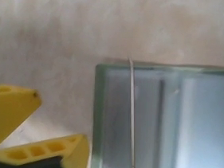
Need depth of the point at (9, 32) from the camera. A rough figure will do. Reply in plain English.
The camera sees the point at (9, 32) at a depth of 43 cm.
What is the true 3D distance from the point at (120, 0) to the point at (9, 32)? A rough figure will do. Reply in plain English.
distance from the point at (120, 0) to the point at (9, 32) is roughly 21 cm
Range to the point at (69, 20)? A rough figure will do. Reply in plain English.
From the lens, the point at (69, 20) is about 32 cm away.
